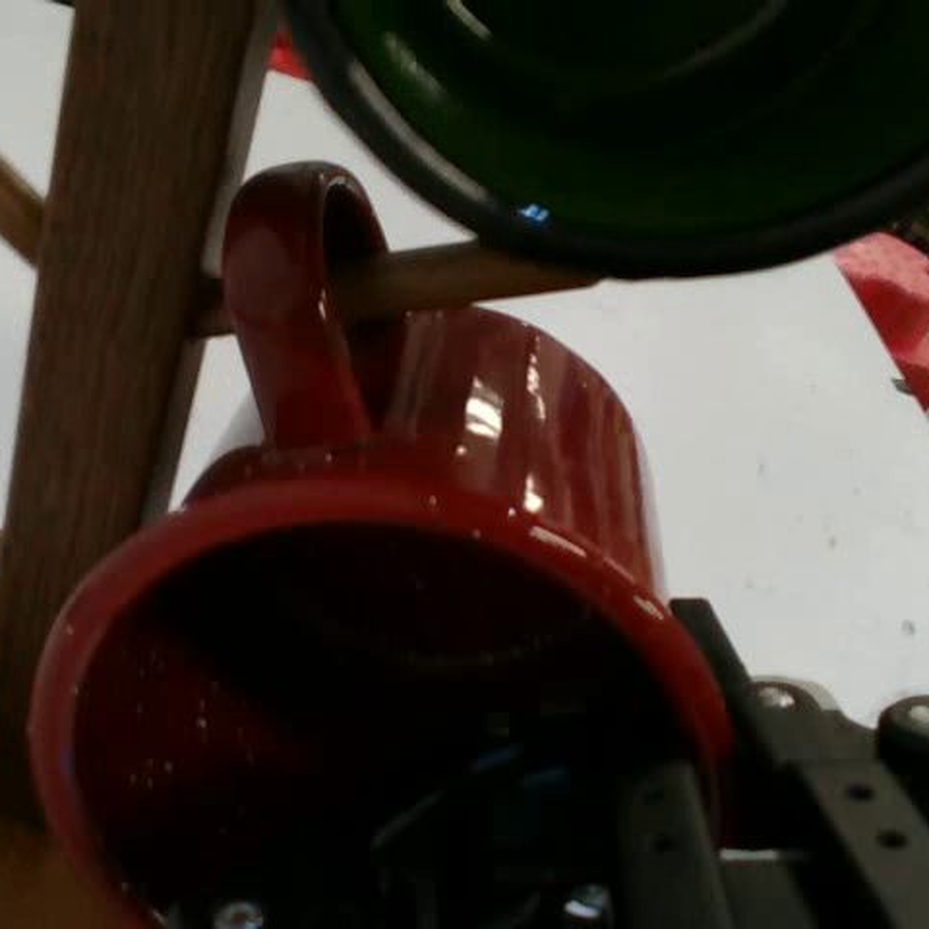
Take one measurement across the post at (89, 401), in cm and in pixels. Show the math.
Actual size ≈ 2.5 cm
Opposite edges: (24, 392), (185, 415)
Size in pixels = sqrt((185 - 24)^2 + (415 - 392)^2) = 163 px
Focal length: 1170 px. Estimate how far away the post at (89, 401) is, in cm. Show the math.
Depth = focal length * actual size / size in pixels = 1170 * 2.5 / 163 = 17.9 cm
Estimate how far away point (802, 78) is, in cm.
15.5
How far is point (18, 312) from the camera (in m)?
0.427
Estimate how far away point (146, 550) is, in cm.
13.2
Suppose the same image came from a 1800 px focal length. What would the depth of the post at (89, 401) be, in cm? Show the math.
Depth = focal length * actual size / size in pixels = 1800 * 2.5 / 163 = 27.6 cm
